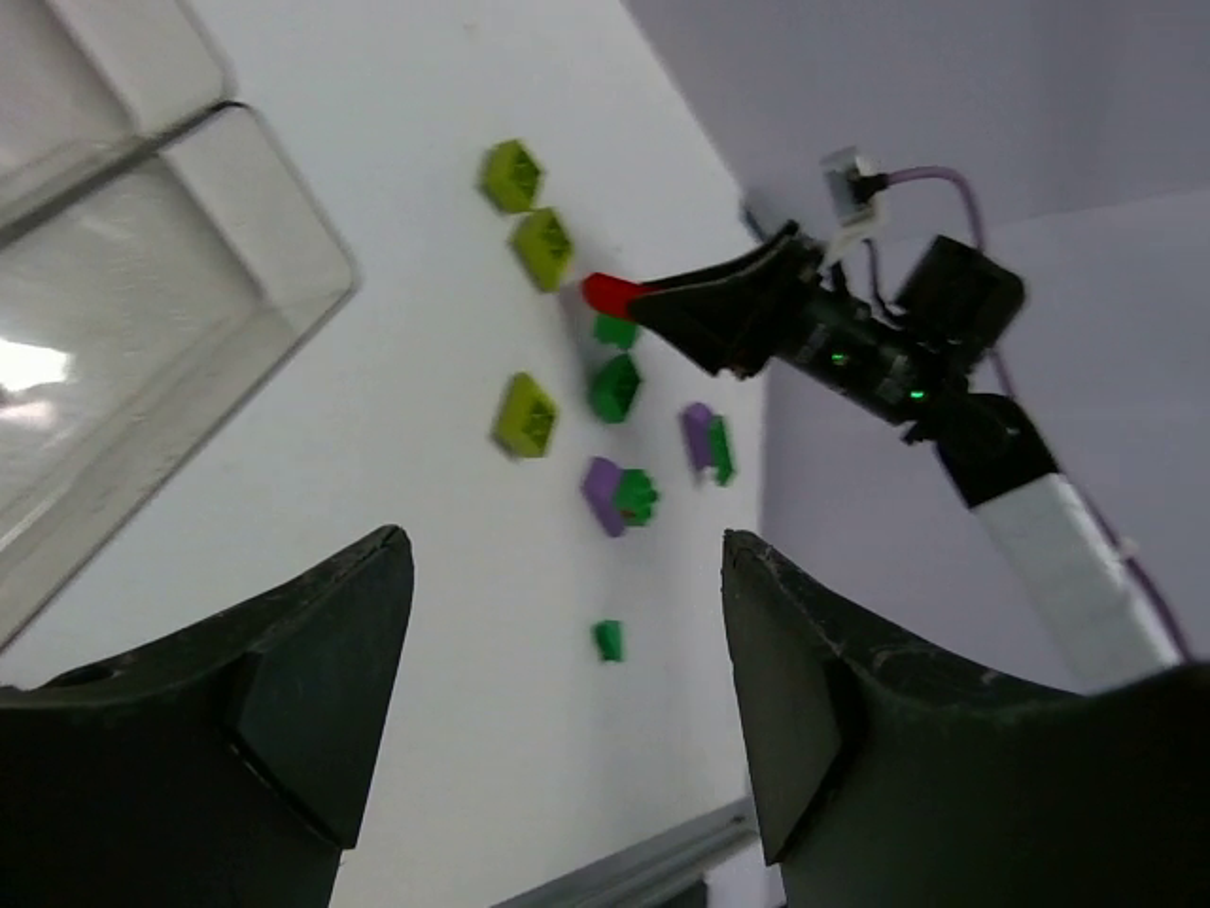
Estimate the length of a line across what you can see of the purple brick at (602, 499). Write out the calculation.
Actual size ≈ 5.7 cm
Endpoints: (600, 458), (605, 530)
Size in pixels = √((605 - 600)² + (530 - 458)²) = 72 px
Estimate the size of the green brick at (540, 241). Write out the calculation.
Actual size ≈ 4.6 cm
Endpoints: (526, 215), (560, 278)
Size in pixels = √((560 - 526)² + (278 - 215)²) = 72 px
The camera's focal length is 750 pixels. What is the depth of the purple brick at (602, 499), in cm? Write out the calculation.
Depth = focal length × actual size / size in pixels = 750 × 5.7 / 72 = 59.4 cm
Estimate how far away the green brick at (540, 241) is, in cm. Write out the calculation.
Depth = focal length × actual size / size in pixels = 750 × 4.6 / 72 = 47.9 cm
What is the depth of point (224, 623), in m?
0.094
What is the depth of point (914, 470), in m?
0.883
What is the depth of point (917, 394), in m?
0.479
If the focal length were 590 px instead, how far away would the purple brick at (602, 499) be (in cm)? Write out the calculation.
Depth = focal length × actual size / size in pixels = 590 × 5.7 / 72 = 46.7 cm
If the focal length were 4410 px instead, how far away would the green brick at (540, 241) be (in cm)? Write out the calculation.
Depth = focal length × actual size / size in pixels = 4410 × 4.6 / 72 = 281.8 cm
